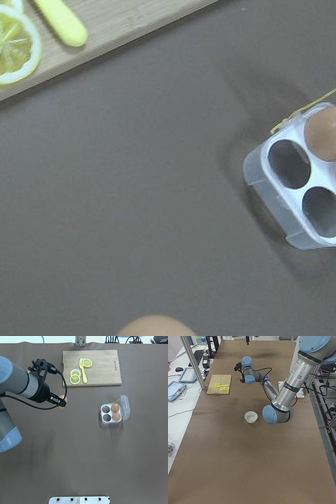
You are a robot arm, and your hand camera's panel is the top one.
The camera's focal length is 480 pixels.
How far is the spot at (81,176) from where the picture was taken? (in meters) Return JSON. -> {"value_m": 0.361}
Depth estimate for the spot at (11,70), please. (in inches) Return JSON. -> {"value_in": 13.5}
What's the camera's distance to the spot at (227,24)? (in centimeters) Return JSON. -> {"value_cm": 46.1}
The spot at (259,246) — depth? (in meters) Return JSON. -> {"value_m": 0.402}
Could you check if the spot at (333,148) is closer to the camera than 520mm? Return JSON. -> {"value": true}
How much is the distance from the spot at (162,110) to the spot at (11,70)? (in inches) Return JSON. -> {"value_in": 5.1}
